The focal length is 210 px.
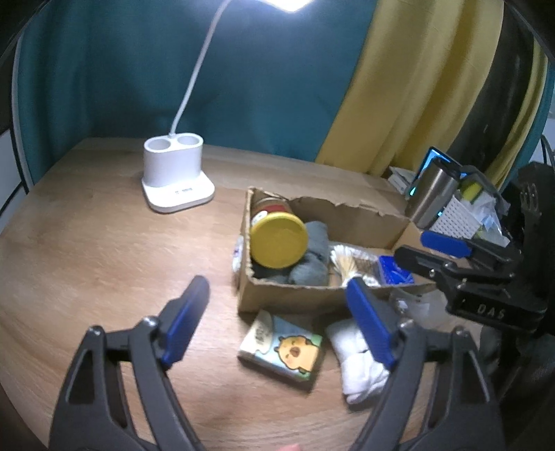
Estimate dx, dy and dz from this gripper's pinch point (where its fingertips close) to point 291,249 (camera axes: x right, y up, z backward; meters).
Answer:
(0.014, 0.011, -0.072)

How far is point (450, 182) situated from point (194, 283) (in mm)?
482

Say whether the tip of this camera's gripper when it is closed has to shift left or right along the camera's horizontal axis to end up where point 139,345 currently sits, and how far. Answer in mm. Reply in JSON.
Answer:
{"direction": "left", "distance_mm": 48}

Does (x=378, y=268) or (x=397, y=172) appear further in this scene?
(x=397, y=172)

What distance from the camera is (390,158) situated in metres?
0.570

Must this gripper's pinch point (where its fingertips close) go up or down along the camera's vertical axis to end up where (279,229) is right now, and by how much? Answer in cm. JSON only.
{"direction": "up", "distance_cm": 3.0}

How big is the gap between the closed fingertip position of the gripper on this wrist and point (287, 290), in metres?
0.030

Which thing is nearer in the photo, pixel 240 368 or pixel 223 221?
pixel 240 368

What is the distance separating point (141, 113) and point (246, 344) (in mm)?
470

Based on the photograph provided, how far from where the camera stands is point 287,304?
0.179m

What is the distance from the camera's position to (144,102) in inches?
12.80

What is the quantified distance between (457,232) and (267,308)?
17.46 inches

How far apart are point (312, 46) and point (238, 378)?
1.664 feet

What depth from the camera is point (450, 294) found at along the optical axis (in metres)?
0.089

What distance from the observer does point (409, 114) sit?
1.468 ft

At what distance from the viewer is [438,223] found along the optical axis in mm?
385

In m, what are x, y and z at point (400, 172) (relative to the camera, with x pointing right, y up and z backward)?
(0.369, 0.154, -0.545)

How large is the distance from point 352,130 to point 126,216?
489 mm

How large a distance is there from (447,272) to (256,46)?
0.432 m

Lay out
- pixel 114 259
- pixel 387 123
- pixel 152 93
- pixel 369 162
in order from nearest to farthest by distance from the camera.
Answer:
pixel 114 259
pixel 152 93
pixel 387 123
pixel 369 162

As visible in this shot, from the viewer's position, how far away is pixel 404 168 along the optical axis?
59.4 cm

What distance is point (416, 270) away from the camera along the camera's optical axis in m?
0.132

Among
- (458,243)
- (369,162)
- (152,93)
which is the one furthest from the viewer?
(369,162)

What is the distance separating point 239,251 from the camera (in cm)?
20.4

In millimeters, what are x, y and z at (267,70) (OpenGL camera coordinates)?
(-19, 296, -331)

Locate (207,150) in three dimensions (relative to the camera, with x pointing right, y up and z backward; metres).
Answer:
(-0.151, 0.160, -0.421)

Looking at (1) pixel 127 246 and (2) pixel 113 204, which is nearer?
(1) pixel 127 246
